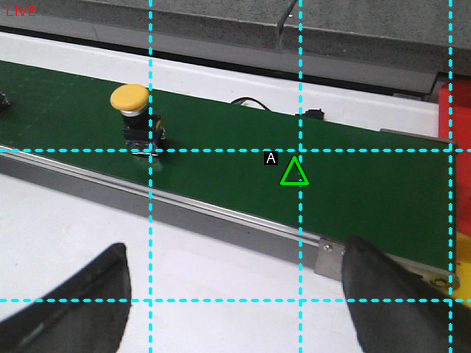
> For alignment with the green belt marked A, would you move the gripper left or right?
Right.
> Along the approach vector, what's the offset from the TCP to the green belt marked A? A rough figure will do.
25 cm.
